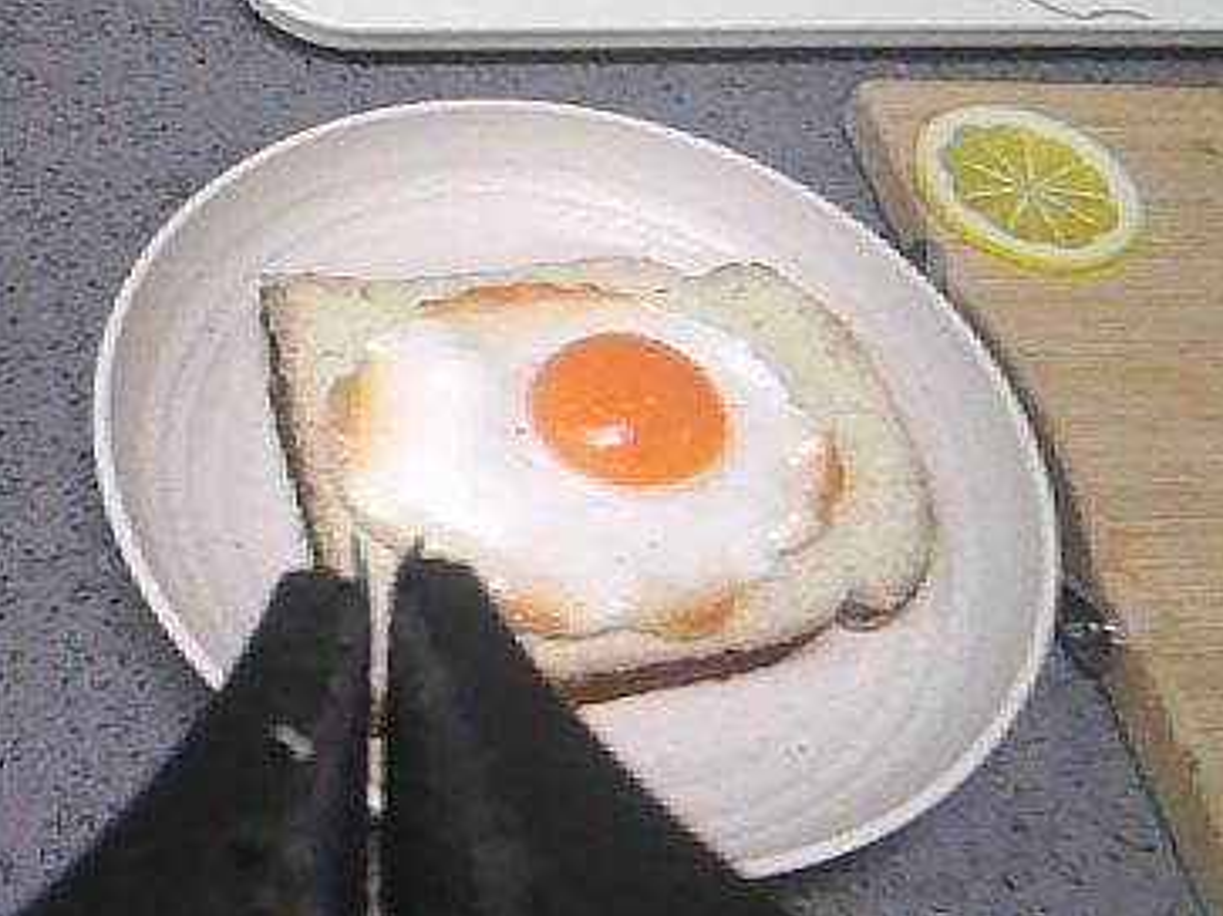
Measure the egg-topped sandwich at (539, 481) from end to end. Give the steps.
True size: about 13.5 cm
Edge pixels: (299, 493), (921, 464)
Apparent size = sqrt((921 - 299)^2 + (493 - 464)^2) = 623 px
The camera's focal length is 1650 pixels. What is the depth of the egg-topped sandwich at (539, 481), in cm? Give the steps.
Depth = focal length * true size / apparent size = 1650 * 13.5 / 623 = 35.8 cm
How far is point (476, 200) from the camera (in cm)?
40.6
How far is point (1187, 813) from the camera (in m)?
0.317
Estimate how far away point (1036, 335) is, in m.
0.402
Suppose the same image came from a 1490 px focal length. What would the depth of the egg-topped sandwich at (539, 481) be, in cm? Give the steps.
Depth = focal length * true size / apparent size = 1490 * 13.5 / 623 = 32.3 cm
